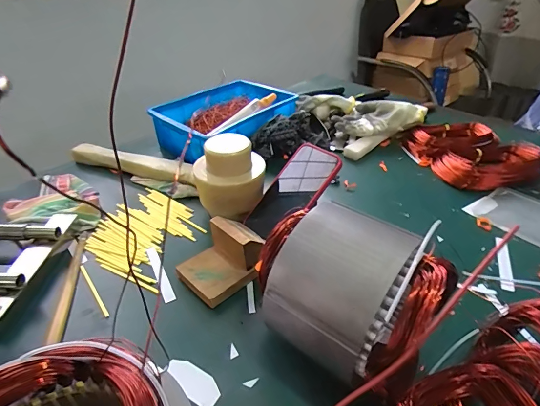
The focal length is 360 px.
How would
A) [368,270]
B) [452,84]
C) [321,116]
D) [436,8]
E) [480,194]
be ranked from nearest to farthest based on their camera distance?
[368,270], [480,194], [321,116], [436,8], [452,84]

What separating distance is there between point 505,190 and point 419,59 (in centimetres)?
115.0

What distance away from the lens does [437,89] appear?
1.58 m

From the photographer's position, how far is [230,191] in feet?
1.74

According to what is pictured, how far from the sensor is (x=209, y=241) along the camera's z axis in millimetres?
538

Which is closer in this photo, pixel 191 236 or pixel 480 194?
pixel 191 236

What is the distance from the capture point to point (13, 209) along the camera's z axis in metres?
0.58

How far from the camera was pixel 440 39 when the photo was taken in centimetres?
154.0

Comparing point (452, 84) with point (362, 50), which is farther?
point (362, 50)

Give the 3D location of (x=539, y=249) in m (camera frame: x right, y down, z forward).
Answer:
(0.398, 0.068, 0.537)

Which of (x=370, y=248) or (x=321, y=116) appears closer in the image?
(x=370, y=248)

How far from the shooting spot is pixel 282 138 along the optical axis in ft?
2.36

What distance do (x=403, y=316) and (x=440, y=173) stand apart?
500 millimetres

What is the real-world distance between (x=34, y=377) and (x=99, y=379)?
36mm

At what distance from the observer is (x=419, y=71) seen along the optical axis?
5.172 ft

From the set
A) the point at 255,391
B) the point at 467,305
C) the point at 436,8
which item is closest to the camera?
the point at 255,391

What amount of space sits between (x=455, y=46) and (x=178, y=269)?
175.8 centimetres

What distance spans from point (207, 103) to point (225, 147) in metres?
0.32

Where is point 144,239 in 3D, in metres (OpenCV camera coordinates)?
(-0.187, 0.054, 0.539)

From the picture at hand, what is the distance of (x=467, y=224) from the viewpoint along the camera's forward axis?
1.899 feet

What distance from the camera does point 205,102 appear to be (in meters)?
0.82

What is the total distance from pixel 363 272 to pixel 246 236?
0.20 metres

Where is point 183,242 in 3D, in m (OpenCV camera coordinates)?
(-0.130, 0.060, 0.544)
